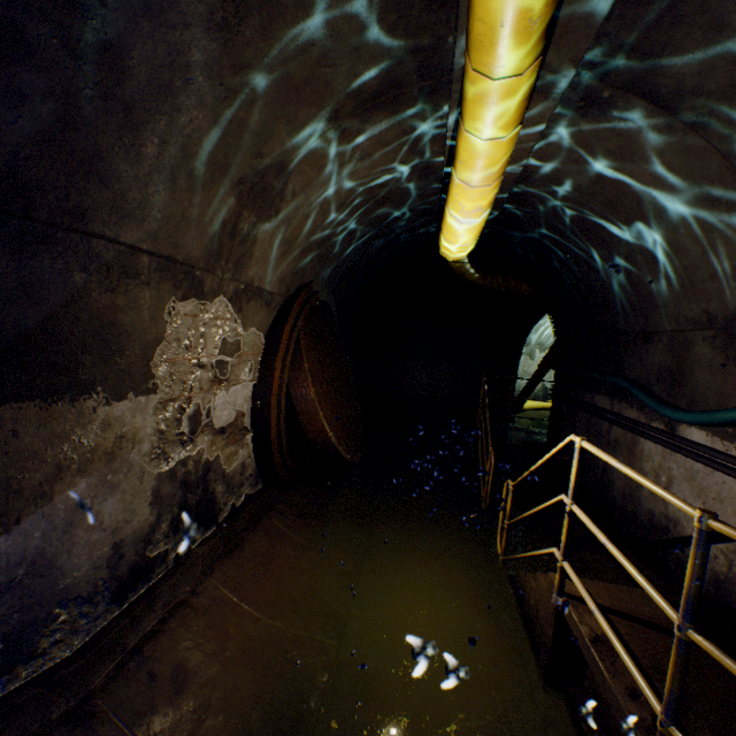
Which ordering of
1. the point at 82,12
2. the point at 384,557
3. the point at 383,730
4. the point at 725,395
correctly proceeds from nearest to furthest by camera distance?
the point at 82,12 < the point at 383,730 < the point at 725,395 < the point at 384,557

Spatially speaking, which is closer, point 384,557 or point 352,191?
point 352,191

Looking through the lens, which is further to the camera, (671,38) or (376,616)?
(376,616)

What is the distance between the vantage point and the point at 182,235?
2.54 m

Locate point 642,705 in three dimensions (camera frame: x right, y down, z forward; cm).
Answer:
(150, 185, 202)

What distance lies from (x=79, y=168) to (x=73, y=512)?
6.21 feet

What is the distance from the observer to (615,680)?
2.16 meters

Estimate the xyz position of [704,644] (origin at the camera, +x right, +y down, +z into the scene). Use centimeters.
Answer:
(140, 115, 153)

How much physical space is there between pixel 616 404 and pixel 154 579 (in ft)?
18.5

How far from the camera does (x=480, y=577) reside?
460 centimetres

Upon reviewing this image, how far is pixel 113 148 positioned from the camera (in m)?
1.87

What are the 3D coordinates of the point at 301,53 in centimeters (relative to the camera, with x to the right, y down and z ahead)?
(-40, -188, 221)

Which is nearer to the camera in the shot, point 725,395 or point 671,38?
point 671,38

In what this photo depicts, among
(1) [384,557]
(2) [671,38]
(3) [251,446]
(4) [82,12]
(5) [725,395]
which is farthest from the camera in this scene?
(1) [384,557]

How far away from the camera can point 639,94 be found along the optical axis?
8.43 feet

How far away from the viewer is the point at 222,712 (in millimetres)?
2520

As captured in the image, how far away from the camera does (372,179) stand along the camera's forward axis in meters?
4.07

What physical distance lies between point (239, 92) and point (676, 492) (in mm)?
5085

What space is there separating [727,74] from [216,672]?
516cm

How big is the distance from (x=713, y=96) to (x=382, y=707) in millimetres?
4812

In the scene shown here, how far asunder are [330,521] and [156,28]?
5170 millimetres

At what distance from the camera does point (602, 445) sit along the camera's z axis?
5.32m

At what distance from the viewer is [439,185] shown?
4703mm
